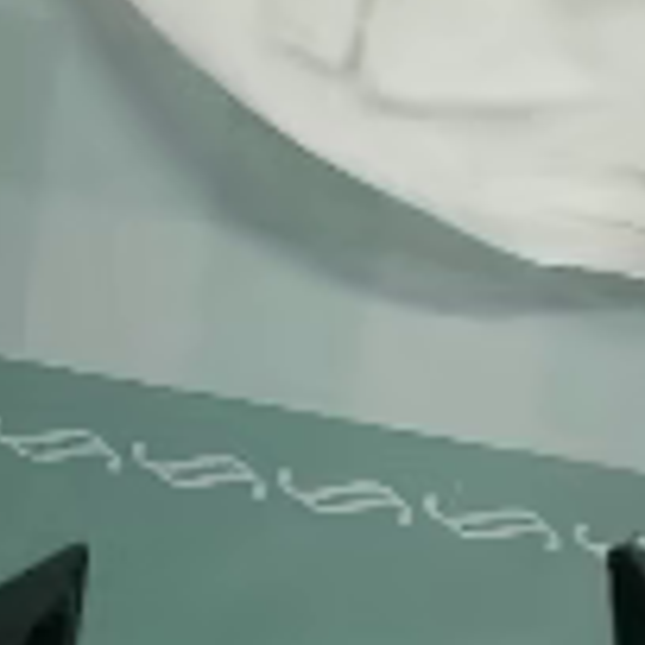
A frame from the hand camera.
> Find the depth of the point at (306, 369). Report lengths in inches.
13.6
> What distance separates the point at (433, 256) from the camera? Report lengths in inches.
13.4
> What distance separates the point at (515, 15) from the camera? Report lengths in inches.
12.9
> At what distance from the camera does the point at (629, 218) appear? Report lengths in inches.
13.2
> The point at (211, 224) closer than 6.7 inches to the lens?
no
